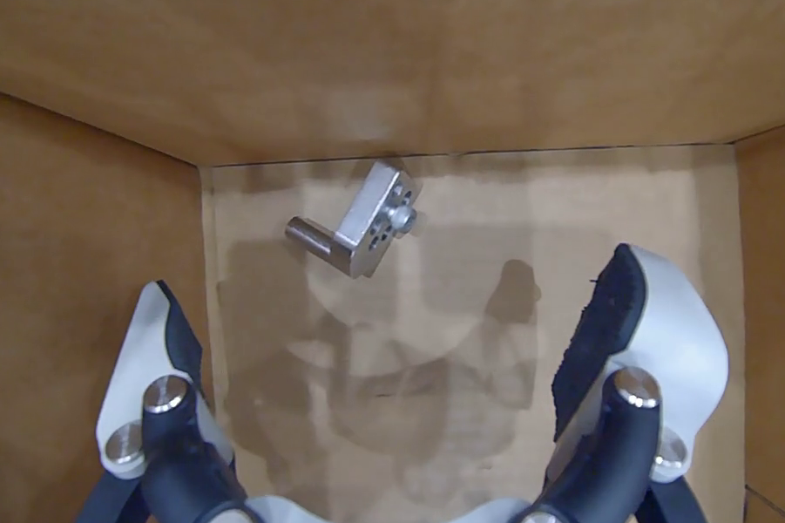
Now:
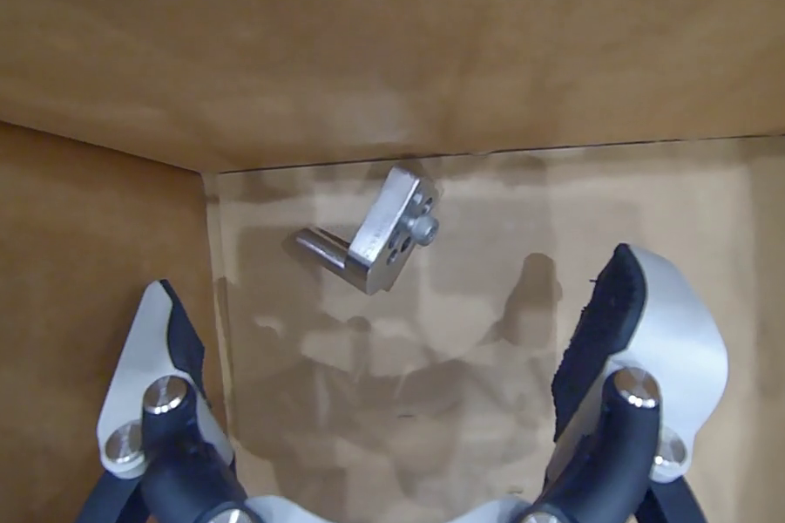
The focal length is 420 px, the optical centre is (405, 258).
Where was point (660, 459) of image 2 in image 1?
on the gripper
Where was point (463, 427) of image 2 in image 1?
[445, 416]
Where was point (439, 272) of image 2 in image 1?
[417, 263]
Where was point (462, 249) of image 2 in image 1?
[438, 244]
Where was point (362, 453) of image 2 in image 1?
[344, 436]
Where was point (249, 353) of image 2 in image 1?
[237, 340]
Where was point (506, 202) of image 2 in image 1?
[479, 201]
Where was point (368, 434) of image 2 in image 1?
[349, 417]
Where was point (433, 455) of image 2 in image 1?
[411, 437]
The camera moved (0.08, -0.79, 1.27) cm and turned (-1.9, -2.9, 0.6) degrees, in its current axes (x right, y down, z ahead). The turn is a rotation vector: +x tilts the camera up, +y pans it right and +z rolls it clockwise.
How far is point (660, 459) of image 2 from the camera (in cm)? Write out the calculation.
In image 1: it moves with the camera, so can't triangulate
Depth by eye ≈ 7.2 cm
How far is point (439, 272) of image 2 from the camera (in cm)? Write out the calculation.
In image 1: (417, 263)
Lens distortion: small
Without the rotation = (417, 263) rotated by (1.9, 2.9, -0.6) degrees = (438, 249)
Shift in y = 249 - 272 = -23 px
Pixels from centre = 249 - 258 = -9 px
Depth = (focal length × move down - pixels from centre × move ahead) / shift = (420 × (-0.79) - (-9) × 1.27) / (-23) = (-331.8 - (-11.43)) / (-23) = -320.37 / (-23) = 13.9 cm
